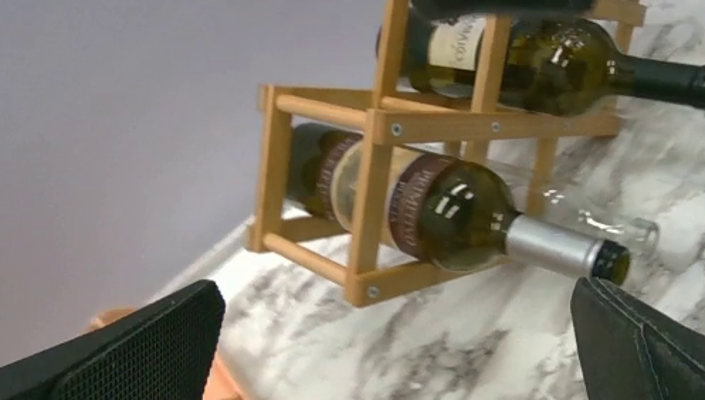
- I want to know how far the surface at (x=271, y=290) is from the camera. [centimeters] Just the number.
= 67.2
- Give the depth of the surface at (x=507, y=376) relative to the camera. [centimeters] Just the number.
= 47.9
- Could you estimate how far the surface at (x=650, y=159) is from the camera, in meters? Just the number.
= 0.548
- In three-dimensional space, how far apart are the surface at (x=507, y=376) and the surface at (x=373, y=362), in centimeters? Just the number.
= 12.5
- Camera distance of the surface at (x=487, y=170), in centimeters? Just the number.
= 39.7
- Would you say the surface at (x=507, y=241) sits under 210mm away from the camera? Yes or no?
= No.
